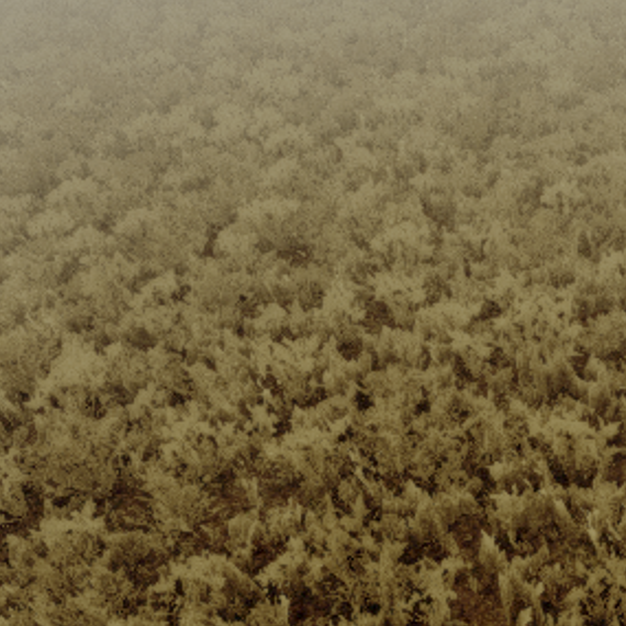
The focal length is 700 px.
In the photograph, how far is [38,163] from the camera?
10.6 metres

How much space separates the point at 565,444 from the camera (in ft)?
15.8

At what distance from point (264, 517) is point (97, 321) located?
9.72 feet

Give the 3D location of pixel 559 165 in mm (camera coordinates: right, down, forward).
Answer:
(2852, -1708, 7648)

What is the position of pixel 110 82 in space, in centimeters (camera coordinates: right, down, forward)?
(-345, -415, 1319)

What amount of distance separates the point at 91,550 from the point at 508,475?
9.46 ft

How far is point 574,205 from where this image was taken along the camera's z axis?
7.30 m

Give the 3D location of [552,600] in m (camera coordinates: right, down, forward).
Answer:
(1.54, 1.82, 4.40)

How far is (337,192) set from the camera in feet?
27.6

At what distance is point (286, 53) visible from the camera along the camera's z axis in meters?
13.1

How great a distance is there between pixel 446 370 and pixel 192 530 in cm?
224

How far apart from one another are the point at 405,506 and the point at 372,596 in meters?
0.66

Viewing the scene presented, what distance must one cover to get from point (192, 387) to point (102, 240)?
309 cm

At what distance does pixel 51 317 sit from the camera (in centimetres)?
766

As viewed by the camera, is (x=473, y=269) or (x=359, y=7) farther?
(x=359, y=7)

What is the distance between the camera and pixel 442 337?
611 centimetres

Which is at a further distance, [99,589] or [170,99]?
[170,99]

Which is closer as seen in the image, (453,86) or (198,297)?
(198,297)

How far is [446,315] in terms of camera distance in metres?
6.11

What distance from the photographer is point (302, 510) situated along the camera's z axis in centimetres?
542

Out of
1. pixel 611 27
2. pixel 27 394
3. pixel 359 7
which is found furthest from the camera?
pixel 359 7

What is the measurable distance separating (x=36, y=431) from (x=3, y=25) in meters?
15.1

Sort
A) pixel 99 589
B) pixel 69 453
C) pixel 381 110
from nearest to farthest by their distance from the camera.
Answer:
pixel 99 589 → pixel 69 453 → pixel 381 110
